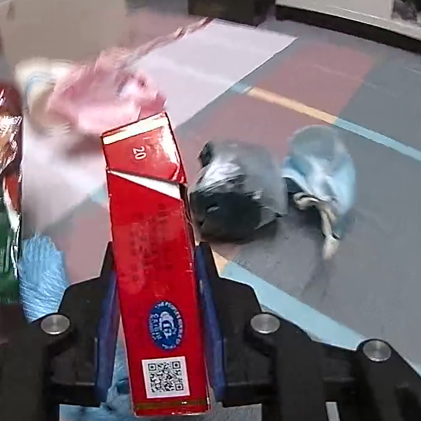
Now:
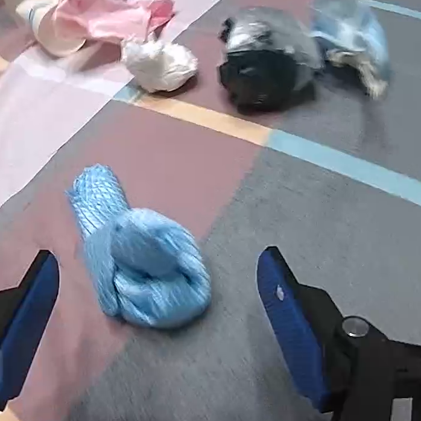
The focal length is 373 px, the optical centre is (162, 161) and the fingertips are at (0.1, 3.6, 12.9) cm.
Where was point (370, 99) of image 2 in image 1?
[325, 247]
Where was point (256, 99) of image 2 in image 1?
[218, 231]
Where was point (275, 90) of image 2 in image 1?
[237, 227]
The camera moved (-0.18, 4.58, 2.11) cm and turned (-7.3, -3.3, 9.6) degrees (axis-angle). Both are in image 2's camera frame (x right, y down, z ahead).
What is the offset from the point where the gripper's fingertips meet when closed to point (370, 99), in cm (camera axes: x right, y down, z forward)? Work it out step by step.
In image 1: (325, 247)
Lens distortion: too large to triangulate
Depth ≈ 21.3 cm
Right of the camera ≈ 13.5 cm
Down from the camera ≈ -4.0 cm
From the fingertips = (right, down, depth) − fingertips = (13.5, -4.0, 21.3) − (0.1, 3.6, 12.9) = (13.4, -7.6, 8.4) cm
Would the fingertips close on that exact spot? no
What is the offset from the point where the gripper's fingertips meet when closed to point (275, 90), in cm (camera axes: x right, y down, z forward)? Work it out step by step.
In image 1: (237, 227)
Lens distortion: too large to triangulate
Depth ≈ 21.3 cm
Right of the camera ≈ 6.8 cm
Down from the camera ≈ -4.2 cm
From the fingertips = (right, down, depth) − fingertips = (6.8, -4.2, 21.3) − (0.1, 3.6, 12.9) = (6.7, -7.8, 8.4) cm
Would the fingertips close on that exact spot? no
